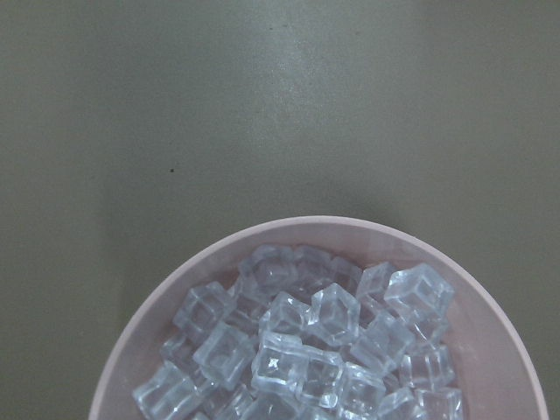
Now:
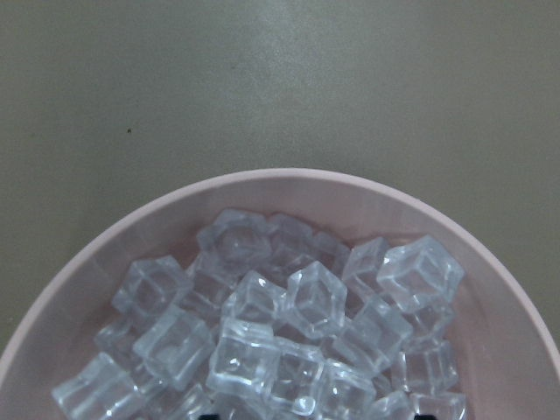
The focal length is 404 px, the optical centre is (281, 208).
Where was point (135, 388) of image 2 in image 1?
[195, 388]
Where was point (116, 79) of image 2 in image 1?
[159, 126]
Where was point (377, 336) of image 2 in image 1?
[386, 343]
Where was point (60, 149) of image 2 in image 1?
[115, 188]
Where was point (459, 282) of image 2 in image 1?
[451, 298]
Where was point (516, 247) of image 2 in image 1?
[508, 259]
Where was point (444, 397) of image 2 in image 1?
[442, 392]
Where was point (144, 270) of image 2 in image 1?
[198, 295]
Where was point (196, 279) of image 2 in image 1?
[238, 300]
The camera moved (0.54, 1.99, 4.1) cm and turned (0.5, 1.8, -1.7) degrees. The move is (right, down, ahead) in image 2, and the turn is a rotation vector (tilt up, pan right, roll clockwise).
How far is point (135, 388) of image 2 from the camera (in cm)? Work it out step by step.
Same point in image 1: (195, 388)
Lens distortion: small
Corrected for the turn = (195, 388) rotated by (-0.5, -1.8, 1.7) degrees = (176, 391)
Shift in x = 176 − 135 = 41 px
Pixels from centre = 176 − 281 = -105 px
Depth = (focal length × move right − pixels from centre × move ahead) / shift = (404 × 0.54 − (-105) × 4.1) / 41 = (218.16 − (-430.5)) / 41 = 648.66 / 41 = 15.8 cm
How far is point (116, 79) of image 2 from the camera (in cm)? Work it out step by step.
Same point in image 1: (159, 126)
Lens distortion: small
Corrected for the turn = (159, 126) rotated by (-0.5, -1.8, 1.7) degrees = (148, 125)
Shift in y = 125 − 79 = 46 px
Pixels from centre = 125 − 208 = -83 px
Depth = (focal length × move down − pixels from centre × move ahead) / shift = (404 × 1.99 − (-83) × 4.1) / 46 = (803.96 − (-340.3)) / 46 = 1144.26 / 46 = 24.9 cm
